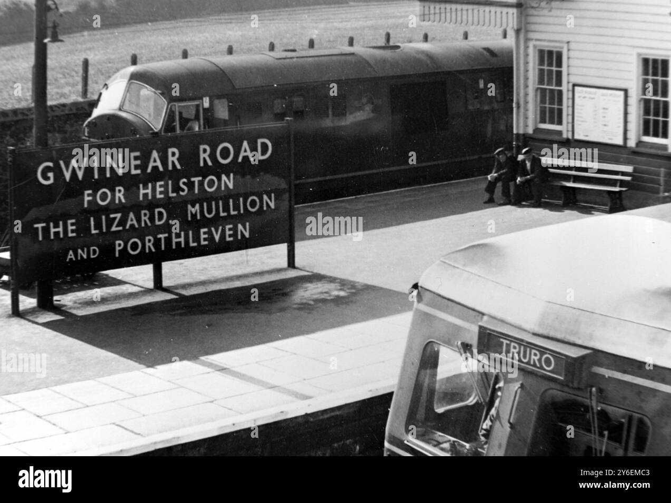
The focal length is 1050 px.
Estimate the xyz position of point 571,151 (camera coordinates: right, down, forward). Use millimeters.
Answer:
(4247, -1802, 18865)

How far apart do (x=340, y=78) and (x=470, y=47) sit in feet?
13.6

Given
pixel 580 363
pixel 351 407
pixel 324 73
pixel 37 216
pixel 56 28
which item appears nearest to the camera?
pixel 580 363

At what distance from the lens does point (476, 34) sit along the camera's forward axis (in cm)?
3638

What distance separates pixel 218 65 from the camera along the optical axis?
1915 cm

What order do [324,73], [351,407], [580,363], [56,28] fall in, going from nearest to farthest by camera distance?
[580,363], [351,407], [56,28], [324,73]

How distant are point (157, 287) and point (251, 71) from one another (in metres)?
6.73

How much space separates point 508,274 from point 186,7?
32627mm

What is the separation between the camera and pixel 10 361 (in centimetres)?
1082

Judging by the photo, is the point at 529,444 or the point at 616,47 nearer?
the point at 529,444

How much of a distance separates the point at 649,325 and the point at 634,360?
153mm

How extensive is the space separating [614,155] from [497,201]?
2461 mm

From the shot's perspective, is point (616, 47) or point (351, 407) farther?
point (616, 47)

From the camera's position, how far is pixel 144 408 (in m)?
9.22

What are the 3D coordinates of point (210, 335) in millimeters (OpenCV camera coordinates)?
(-1390, 936, 11694)

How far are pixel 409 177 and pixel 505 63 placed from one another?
375cm

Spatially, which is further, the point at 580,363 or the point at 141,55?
the point at 141,55

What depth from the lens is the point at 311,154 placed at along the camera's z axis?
20.0 m

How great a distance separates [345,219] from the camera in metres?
18.3

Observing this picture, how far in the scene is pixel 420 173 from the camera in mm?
21830

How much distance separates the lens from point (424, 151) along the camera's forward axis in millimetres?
21815

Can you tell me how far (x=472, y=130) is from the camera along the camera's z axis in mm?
22769

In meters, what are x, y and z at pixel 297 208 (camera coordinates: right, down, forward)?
(-0.71, -0.81, 19.66)
